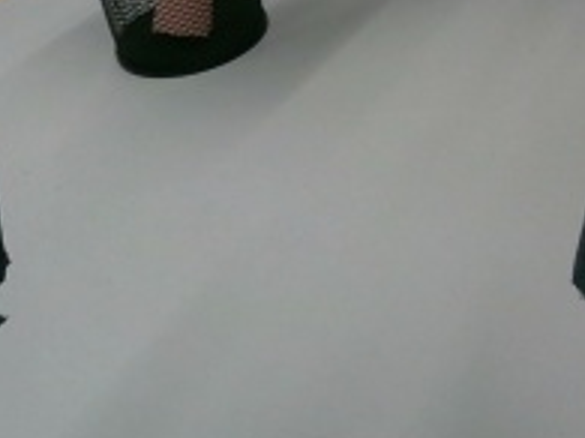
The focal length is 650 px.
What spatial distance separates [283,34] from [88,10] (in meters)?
0.147

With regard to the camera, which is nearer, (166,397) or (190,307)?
(166,397)

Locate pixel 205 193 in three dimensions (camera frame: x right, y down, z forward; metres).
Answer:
(-0.034, -0.010, 0.247)

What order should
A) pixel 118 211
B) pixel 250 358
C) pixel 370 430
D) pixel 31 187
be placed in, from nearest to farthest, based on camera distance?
1. pixel 370 430
2. pixel 250 358
3. pixel 118 211
4. pixel 31 187

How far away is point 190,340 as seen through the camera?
0.645 ft

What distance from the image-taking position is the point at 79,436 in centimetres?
17.7

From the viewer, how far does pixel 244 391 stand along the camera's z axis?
0.180 metres

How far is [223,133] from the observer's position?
0.903 ft

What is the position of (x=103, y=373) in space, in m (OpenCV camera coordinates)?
(-0.056, 0.046, 0.192)

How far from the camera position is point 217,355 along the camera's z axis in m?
0.191

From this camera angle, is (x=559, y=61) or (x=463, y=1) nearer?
(x=559, y=61)

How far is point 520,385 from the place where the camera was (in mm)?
171

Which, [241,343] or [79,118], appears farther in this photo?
[79,118]

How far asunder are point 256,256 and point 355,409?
66mm

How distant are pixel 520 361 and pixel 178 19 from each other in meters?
0.216

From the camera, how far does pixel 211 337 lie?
0.196 meters

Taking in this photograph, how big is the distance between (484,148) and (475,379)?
0.099m

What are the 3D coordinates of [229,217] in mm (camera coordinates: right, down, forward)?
(-23, -1, 236)

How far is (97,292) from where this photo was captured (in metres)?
0.217

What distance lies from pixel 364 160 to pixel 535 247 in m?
0.071

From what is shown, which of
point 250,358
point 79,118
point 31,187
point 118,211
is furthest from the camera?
point 79,118

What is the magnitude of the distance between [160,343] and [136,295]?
0.023 m

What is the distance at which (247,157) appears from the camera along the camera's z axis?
26.1cm
